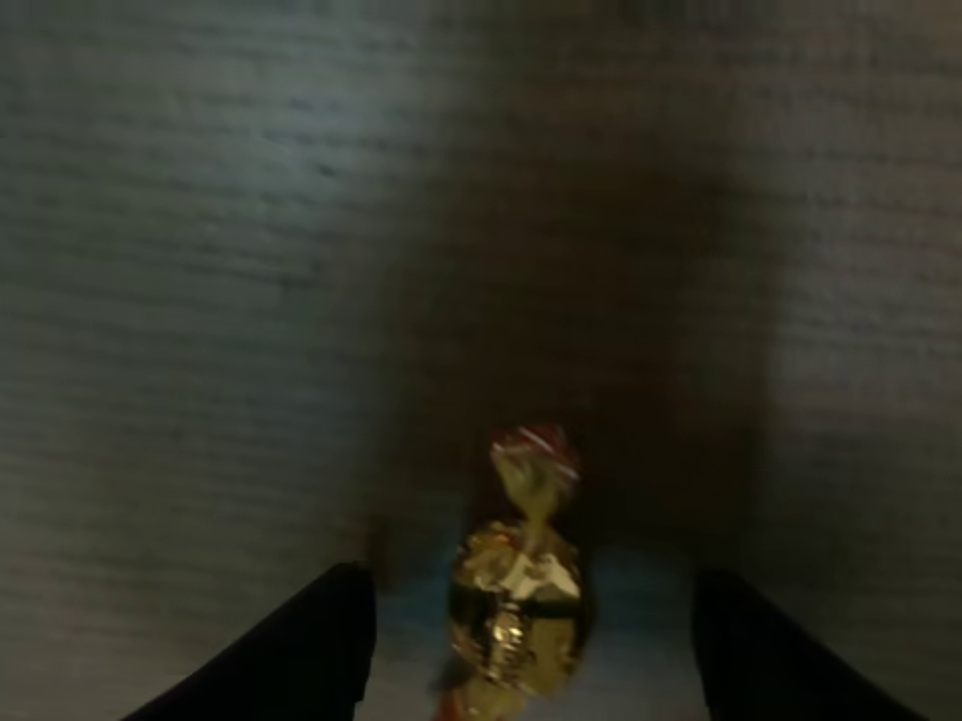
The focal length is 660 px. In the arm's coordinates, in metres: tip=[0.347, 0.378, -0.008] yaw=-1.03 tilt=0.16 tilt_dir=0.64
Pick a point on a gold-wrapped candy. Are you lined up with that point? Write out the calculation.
Gold-wrapped candy: pixel (514, 587)
Spot straight below the gripper: (543, 567)
Offset right in the image ≈ -0.003 m
Offset up in the image ≈ 0.008 m (measured in the arm's xy plane; from this camera angle, the point appears below the landing spot)
Image right, in the arm's axes = (cos(yaw), sin(yaw)) = (cos(-1.03), sin(-1.03)) = (0.515, -0.857)
Image up, in the arm's axes = (-sin(yaw), cos(yaw)) = (0.857, 0.515)
Move = offset right · image right + offset up · image up = -0.003 · (0.515, -0.857) + 0.008 · (0.857, 0.515) = (0.005, 0.007) m
Goal = tip + move = (0.347, 0.378) + (0.005, 0.007) = (0.352, 0.385) m
Length of the move = √(0.005² + 0.007²) = 0.009 m
Lined up (within 0.02 m)? 0.009 < 0.02, so yes
